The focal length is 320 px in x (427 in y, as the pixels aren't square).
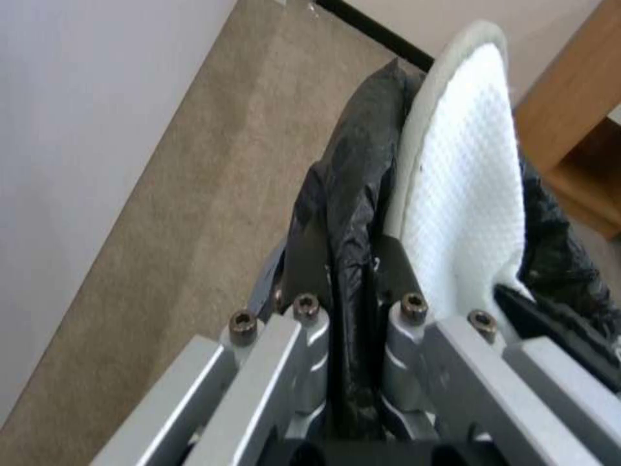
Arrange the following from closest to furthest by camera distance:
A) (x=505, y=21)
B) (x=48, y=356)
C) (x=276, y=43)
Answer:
(x=48, y=356)
(x=276, y=43)
(x=505, y=21)

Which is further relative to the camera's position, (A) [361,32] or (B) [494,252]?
(A) [361,32]

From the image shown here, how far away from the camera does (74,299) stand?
1.628 ft

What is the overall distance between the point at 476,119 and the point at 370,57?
3.739ft

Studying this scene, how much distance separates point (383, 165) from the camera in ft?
0.39

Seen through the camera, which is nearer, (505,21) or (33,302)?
(33,302)

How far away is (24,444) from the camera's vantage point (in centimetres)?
40.8

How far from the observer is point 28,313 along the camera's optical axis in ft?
1.31

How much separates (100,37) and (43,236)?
198 mm

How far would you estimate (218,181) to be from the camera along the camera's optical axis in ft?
2.27

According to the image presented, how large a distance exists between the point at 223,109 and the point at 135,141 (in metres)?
0.27

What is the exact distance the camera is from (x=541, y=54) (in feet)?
3.83

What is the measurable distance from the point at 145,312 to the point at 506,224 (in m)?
0.54

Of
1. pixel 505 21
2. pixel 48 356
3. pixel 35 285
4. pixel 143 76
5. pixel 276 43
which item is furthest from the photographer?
pixel 505 21

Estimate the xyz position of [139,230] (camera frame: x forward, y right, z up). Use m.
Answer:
(0.579, -0.312, 0.001)

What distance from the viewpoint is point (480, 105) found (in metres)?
0.13

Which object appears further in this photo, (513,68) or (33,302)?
(513,68)

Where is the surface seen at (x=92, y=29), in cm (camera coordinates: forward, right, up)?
(37.0, -25.5, 17.7)

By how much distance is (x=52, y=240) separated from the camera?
409 millimetres

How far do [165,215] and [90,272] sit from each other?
143 mm

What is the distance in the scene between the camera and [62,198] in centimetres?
40.6

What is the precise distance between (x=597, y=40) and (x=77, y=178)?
145.2 cm

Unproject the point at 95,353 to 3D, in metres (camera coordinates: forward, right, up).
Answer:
(0.477, -0.325, -0.138)
